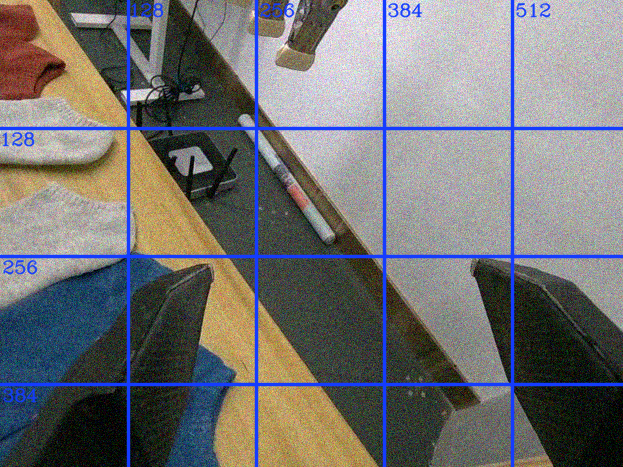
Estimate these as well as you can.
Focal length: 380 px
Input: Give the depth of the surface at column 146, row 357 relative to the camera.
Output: About 6 centimeters
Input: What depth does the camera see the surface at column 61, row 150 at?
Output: About 34 centimeters
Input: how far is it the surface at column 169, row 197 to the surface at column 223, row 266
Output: About 9 centimeters
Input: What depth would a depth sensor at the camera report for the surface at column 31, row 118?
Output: About 35 centimeters
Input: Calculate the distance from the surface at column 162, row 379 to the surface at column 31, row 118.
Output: About 40 centimeters
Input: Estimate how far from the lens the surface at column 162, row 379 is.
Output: About 7 centimeters
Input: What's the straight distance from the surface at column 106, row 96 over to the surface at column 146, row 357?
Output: About 46 centimeters
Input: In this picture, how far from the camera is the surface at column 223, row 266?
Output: About 34 centimeters
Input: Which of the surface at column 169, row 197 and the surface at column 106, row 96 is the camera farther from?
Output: The surface at column 106, row 96
